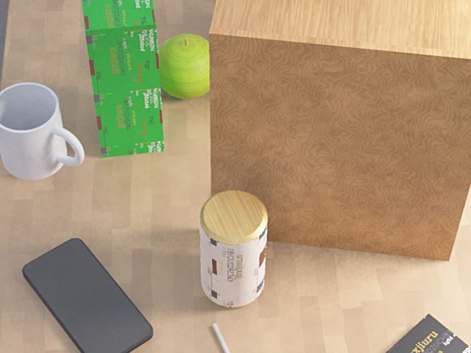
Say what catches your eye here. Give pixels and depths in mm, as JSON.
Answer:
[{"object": "mug", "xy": [40, 143], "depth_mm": 1215}, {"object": "box", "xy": [124, 75], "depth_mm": 1179}]

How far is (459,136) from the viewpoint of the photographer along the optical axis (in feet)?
3.405

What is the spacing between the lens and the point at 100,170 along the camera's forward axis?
49.95 inches

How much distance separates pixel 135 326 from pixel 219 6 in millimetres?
344

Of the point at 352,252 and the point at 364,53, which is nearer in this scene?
the point at 364,53

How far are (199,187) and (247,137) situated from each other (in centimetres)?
19.0

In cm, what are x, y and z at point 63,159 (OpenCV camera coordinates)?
(-19.3, -1.9, 124.7)

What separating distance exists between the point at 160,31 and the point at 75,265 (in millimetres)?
368

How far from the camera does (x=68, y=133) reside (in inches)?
47.59

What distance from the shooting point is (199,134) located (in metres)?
1.303

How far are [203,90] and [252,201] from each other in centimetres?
25.7

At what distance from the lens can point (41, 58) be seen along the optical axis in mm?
1378

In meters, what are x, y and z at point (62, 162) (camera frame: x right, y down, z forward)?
(-0.194, -0.016, 1.249)

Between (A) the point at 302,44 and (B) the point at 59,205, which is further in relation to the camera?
(B) the point at 59,205

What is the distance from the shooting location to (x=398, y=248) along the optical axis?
118.8cm

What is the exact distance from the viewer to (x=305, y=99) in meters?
1.026

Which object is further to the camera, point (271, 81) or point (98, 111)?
point (98, 111)

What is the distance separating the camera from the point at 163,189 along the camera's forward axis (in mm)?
1253
